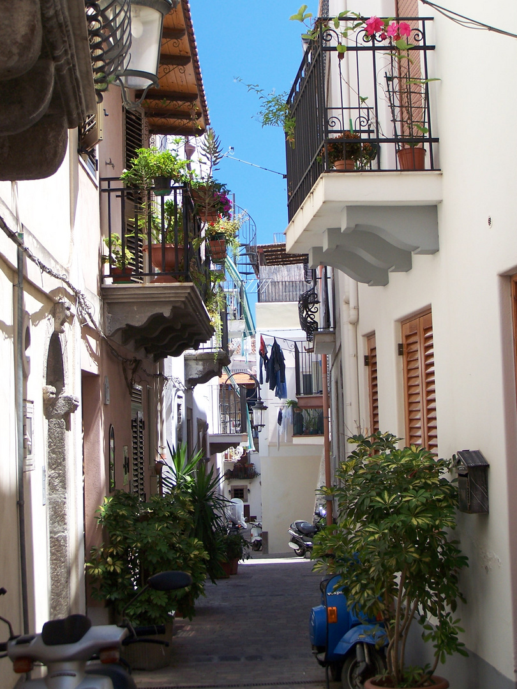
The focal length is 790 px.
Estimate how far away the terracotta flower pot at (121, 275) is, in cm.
910.9
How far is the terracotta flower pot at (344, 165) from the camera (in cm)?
660.5
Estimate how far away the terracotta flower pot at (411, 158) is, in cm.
616.8
